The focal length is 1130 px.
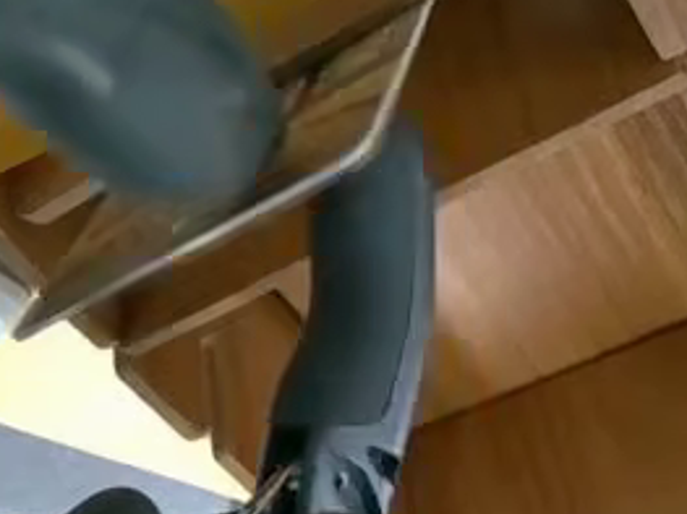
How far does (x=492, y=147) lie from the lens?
159 mm

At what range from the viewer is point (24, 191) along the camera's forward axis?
0.172 metres

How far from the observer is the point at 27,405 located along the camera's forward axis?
375mm

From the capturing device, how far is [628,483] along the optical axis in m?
0.228

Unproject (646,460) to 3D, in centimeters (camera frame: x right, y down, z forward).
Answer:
(6.0, 4.1, 22.8)

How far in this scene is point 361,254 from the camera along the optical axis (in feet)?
0.447

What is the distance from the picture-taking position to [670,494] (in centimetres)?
22.2

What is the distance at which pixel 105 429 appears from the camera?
402 mm

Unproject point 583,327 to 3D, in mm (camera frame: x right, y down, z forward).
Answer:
(50, 15, 238)

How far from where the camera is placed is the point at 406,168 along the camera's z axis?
13.9 centimetres
